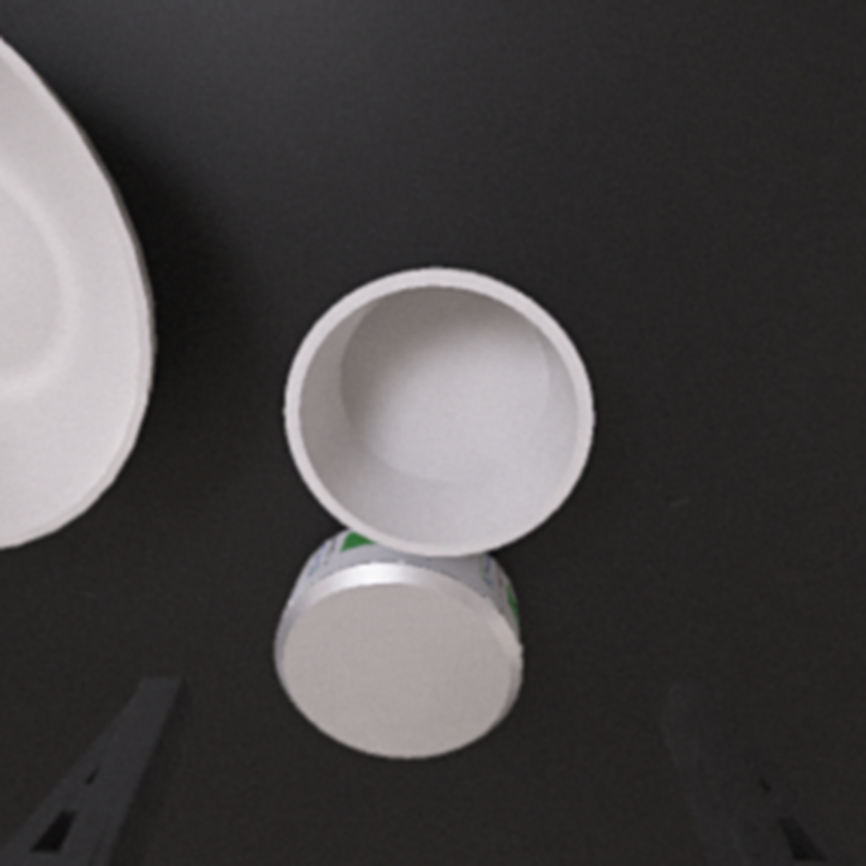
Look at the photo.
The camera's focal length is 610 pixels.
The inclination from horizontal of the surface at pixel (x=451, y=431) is 0°.
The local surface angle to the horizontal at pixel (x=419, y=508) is 82°.
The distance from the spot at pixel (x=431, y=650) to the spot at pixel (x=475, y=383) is 89 millimetres.
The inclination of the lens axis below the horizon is 67°.
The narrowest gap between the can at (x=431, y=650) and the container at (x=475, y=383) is 9 millimetres.
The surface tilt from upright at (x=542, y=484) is 8°.
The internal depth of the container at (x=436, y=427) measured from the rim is 33 millimetres.
